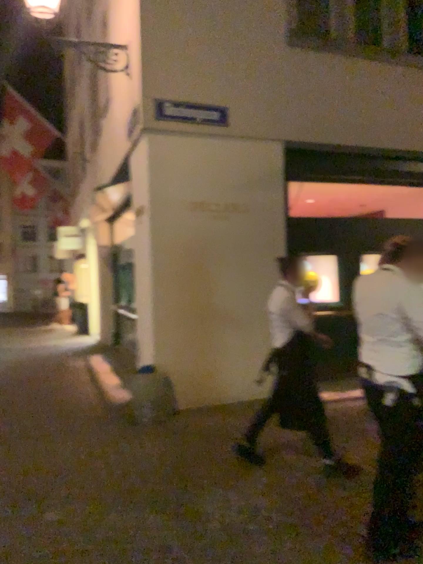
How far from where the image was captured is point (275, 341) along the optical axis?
3.58 meters

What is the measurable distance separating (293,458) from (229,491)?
2.53 ft

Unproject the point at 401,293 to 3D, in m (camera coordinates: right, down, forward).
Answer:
(0.97, 0.09, 2.43)

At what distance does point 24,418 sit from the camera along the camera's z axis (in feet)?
15.5

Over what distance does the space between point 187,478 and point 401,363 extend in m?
1.89

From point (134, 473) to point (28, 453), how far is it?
997 millimetres

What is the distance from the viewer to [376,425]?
99.8 inches

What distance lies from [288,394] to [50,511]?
6.14 ft

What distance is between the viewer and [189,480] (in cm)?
349

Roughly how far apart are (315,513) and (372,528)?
1.24 ft

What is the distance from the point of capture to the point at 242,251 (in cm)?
390

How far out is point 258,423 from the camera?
3896 millimetres

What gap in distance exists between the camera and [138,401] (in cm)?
472

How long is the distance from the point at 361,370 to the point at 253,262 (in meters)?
1.47

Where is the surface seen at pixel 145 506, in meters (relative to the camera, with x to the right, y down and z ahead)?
(-0.43, 1.51, 3.12)

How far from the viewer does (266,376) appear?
12.3 feet

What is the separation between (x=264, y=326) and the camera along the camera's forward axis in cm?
369

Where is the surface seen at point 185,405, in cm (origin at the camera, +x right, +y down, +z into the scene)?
(-26, 133, 490)
